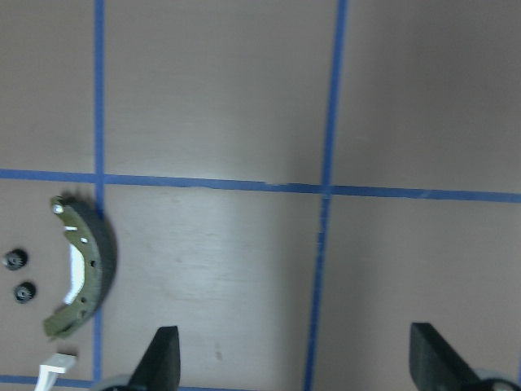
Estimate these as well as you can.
The horizontal offset in the image from the tool tip to the small dark bearing gear at (24,292) is 276 mm left.
In the pointing direction, the distance still to close between the jaws and the small dark bearing gear at (24,292) is 244 mm.
